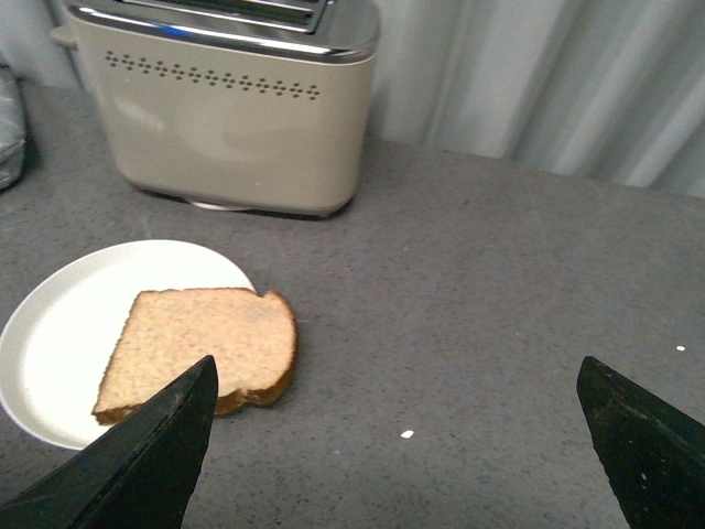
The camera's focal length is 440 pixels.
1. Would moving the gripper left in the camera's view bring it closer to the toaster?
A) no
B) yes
B
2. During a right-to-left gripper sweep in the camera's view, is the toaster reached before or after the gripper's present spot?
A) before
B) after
B
